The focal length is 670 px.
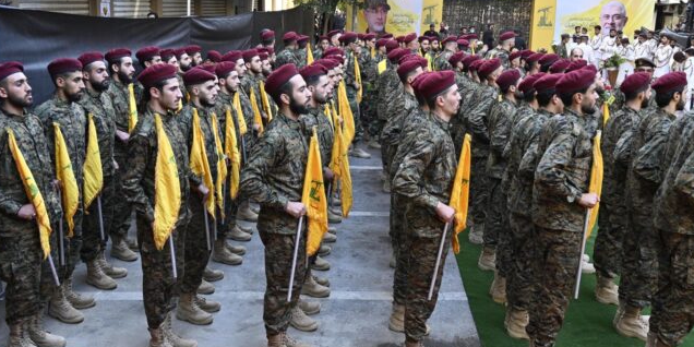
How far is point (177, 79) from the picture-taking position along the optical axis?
4.79m

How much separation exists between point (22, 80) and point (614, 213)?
15.9 ft

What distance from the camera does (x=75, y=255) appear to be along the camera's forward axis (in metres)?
5.62

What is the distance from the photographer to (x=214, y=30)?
11.3 metres

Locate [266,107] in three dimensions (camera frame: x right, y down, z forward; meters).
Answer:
(-1.02, -0.84, 8.58)

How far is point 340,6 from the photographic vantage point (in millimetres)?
23056

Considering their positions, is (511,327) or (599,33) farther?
(599,33)

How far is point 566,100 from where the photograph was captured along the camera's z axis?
15.5ft

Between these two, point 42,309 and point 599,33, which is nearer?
point 42,309

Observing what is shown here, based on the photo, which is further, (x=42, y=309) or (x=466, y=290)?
(x=466, y=290)

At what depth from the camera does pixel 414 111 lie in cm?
468

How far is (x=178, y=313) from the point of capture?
543 cm

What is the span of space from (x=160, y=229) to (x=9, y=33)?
2.40 metres

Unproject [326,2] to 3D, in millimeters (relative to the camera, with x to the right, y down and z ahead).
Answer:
(-560, -4752, 18779)

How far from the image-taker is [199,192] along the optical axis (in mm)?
5144

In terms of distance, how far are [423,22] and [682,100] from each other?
67.2 feet

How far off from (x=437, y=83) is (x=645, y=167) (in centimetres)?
187

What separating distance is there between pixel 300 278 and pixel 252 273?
1959mm

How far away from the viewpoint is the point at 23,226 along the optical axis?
15.1 feet

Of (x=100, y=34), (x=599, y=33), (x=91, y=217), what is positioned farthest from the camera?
(x=599, y=33)

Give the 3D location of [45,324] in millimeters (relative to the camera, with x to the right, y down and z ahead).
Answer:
(-2352, 1179, 5306)

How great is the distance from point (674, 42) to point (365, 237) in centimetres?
1564

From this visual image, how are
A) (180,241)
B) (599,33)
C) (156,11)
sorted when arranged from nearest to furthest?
(180,241) < (156,11) < (599,33)
